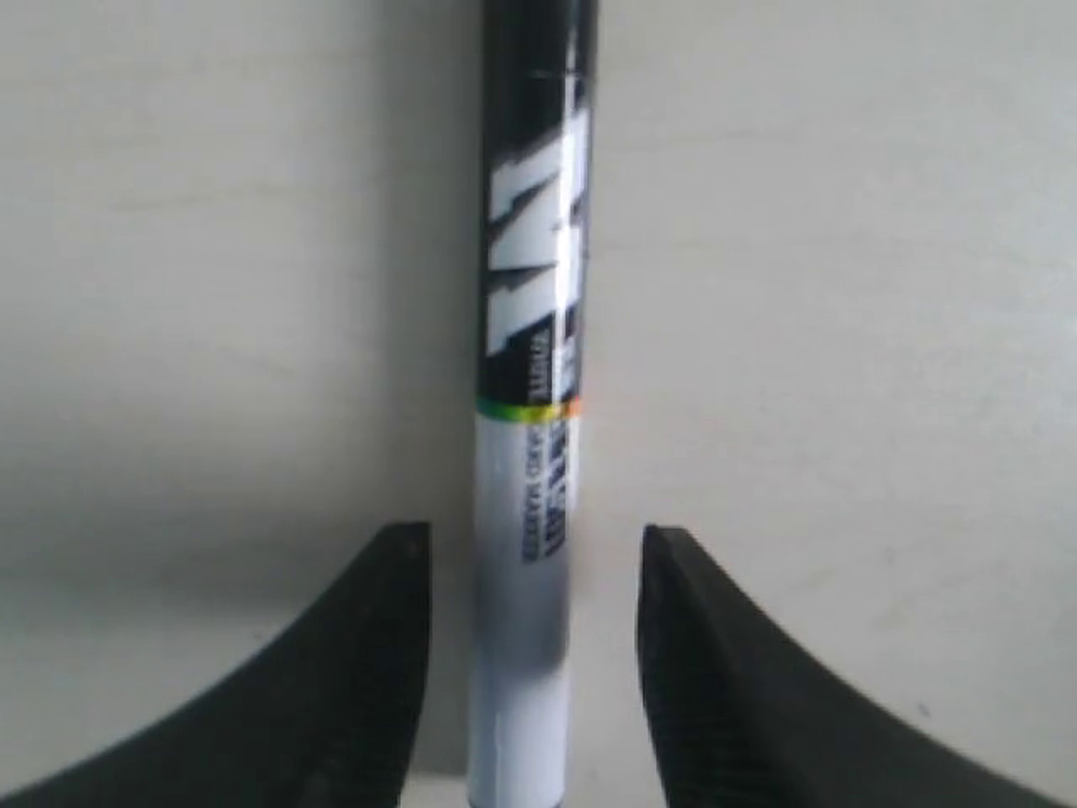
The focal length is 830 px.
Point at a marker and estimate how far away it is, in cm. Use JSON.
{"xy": [541, 41], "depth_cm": 10.3}
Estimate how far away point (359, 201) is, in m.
0.118
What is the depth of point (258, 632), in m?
0.133
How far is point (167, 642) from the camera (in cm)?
13.1
